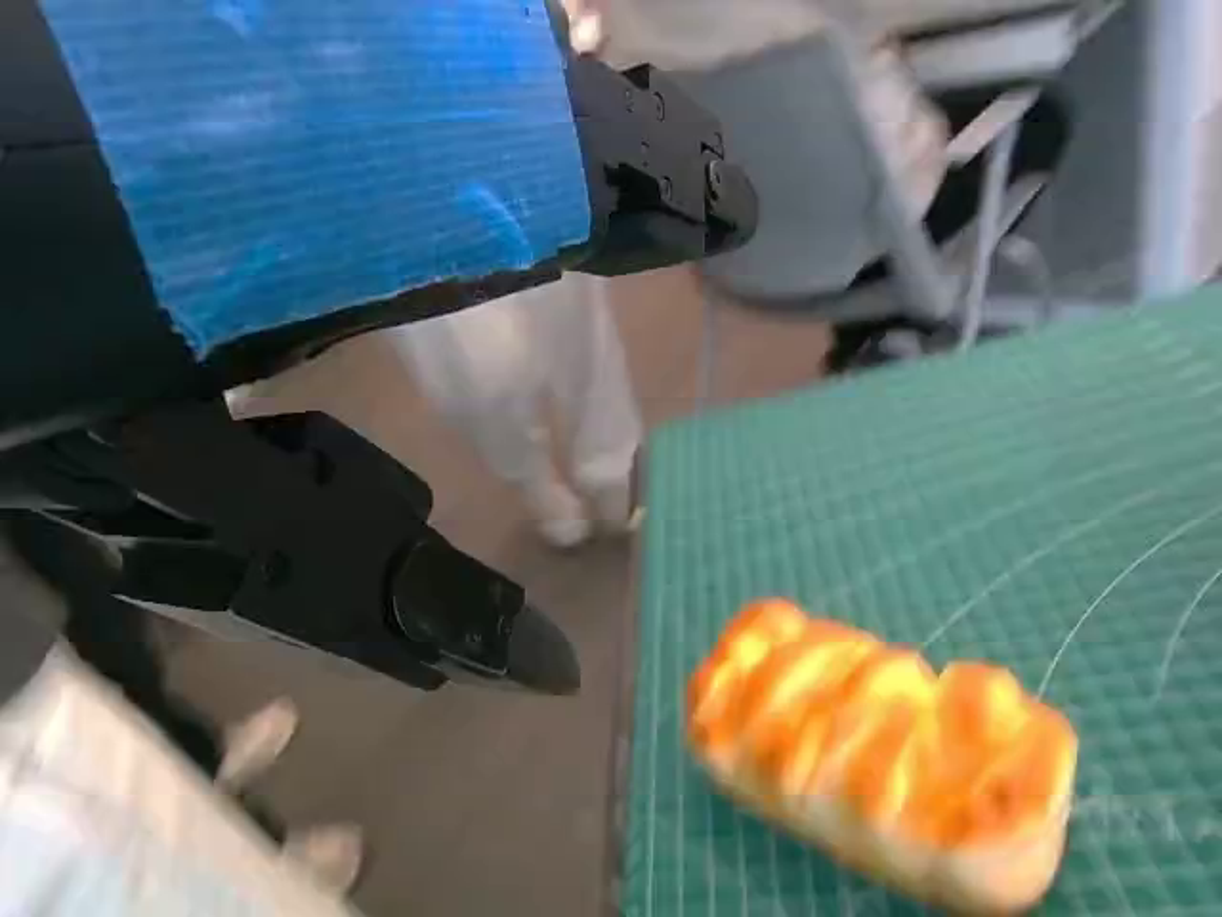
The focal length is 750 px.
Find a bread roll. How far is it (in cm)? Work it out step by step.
Position in the image: (927, 778)
Opposite edges: (690, 688), (1066, 822)
Size in pixels = √((1066 - 690)² + (822 - 688)²) = 399 px
True size ≈ 10.7 cm
Distance = focal length · true size / size in pixels = 750 · 10.7 / 399 = 20.1 cm
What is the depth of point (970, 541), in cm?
30.5
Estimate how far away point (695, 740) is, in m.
0.238
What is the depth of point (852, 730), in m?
0.204
